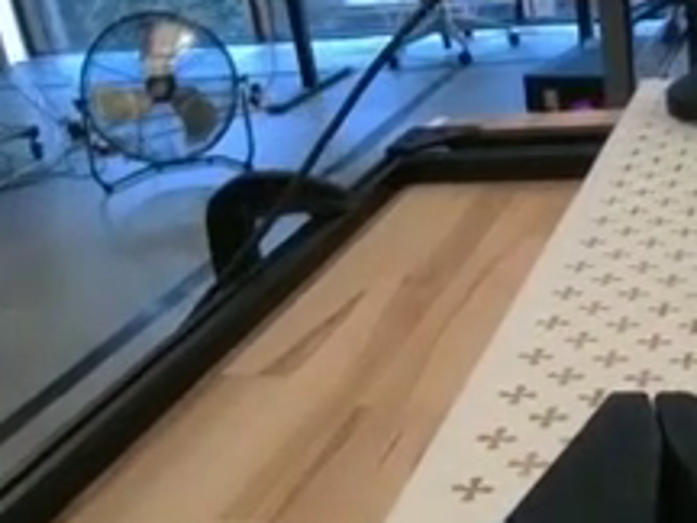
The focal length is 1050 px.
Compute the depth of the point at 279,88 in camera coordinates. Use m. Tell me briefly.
From the lens, the point at 279,88 is about 5.637 m away.
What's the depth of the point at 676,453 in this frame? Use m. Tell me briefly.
The camera sees the point at 676,453 at a depth of 0.086 m.
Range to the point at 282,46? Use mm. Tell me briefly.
Looking through the camera, the point at 282,46 is about 5776 mm away.
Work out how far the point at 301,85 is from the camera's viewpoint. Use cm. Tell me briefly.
From the lens, the point at 301,85 is about 558.9 cm away.
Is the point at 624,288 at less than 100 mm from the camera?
no
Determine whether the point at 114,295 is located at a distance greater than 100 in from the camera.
yes
